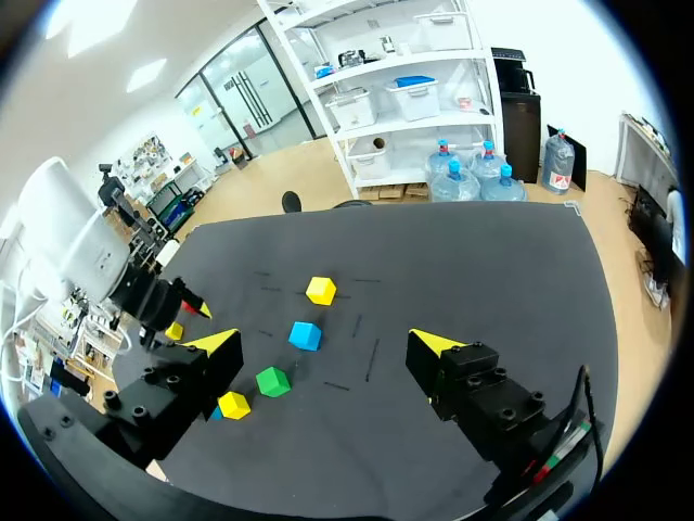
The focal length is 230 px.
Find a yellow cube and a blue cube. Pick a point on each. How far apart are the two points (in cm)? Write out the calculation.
Yellow cube: at (321, 290), depth ≈ 32.7 cm
Blue cube: at (305, 337), depth ≈ 28.2 cm
Difference across the image ≈ 5.8 cm
Depth difference = 32.7 - 28.2 = 4.5 cm
Distance = sqrt(difference across the image^2 + depth difference^2) = sqrt(5.8^2 + 4.5^2) = 7.3 cm
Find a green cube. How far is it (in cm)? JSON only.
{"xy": [273, 384], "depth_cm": 24.8}
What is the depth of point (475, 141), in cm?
117.7
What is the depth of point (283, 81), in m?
2.670
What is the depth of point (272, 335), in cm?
33.9
